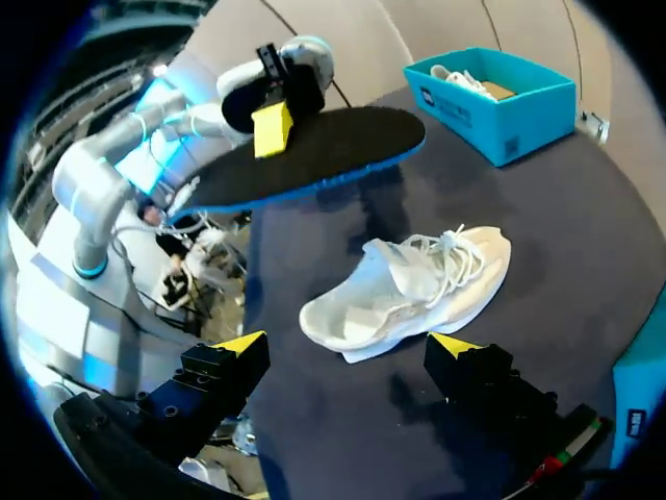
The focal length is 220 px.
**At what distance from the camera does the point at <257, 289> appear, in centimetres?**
49.8 centimetres

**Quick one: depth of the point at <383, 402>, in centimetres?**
25.7 centimetres

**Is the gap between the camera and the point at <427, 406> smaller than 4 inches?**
nope

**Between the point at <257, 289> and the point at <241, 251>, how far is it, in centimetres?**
136.2 centimetres

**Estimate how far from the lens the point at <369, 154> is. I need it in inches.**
3.9 inches

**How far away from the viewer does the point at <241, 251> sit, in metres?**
1.682 metres

